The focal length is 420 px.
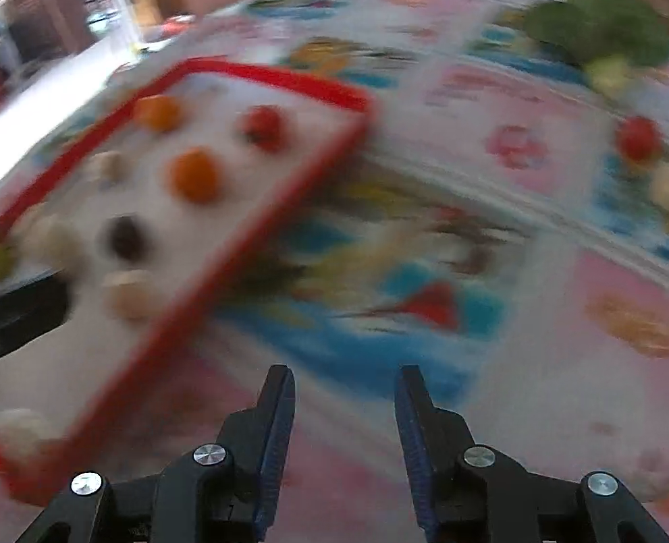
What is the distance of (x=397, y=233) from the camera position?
211 mm

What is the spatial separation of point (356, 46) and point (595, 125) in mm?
218

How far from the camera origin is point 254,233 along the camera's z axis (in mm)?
188

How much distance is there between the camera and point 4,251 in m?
0.231

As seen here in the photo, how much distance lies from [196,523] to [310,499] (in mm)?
99

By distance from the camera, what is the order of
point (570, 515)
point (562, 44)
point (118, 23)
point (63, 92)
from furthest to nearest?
point (63, 92)
point (118, 23)
point (562, 44)
point (570, 515)

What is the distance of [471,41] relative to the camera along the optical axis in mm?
329

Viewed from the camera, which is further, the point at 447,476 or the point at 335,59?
the point at 335,59

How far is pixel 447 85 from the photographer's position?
0.285 meters

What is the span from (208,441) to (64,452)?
65mm

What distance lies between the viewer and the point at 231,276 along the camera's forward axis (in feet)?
0.623

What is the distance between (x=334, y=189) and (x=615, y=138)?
0.205m

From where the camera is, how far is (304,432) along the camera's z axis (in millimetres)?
160

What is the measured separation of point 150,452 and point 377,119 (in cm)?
24.0

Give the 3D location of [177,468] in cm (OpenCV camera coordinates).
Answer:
(-3.1, 3.8, 7.0)

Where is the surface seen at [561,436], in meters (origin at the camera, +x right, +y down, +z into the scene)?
(0.093, 0.068, 0.142)

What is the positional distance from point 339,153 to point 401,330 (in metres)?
0.103

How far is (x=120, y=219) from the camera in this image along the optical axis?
0.692 feet

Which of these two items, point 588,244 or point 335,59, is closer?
point 588,244

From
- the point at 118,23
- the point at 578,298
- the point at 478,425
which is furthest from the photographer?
the point at 118,23

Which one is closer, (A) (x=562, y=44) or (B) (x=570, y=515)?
(B) (x=570, y=515)

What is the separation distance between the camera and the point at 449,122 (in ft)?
0.848

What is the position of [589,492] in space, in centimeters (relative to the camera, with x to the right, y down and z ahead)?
(4.9, 4.2, 6.0)
